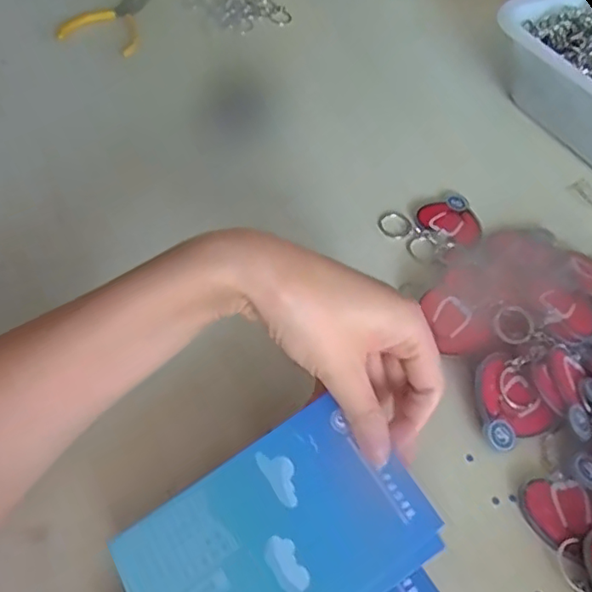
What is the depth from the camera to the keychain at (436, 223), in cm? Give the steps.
Edges: (385, 237), (473, 210)
True size parallel to the image plane ≈ 7.0 cm
Size in the image = √((473 - 385)² + (237 - 210)²) = 92 px
Focal length ≈ 570 px
Depth = focal length × true size / size in the image = 570 × 7.0 / 92 = 43.4 cm
